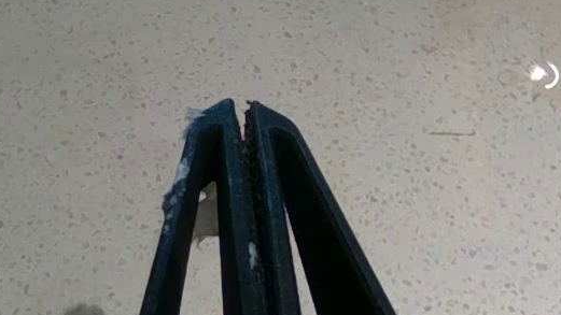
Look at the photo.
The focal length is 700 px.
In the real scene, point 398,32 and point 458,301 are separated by 0.171 m, point to point.
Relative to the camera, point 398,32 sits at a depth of 0.445 m.
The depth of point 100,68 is 0.404 m.
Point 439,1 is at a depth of 0.461 m.
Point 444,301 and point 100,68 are 0.230 m apart.
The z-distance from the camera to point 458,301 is 0.365 m.
